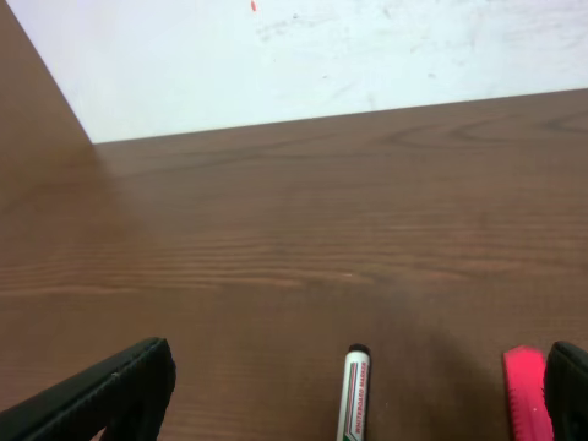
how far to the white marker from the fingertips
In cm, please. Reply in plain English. Around 17.2 centimetres, I'd say.
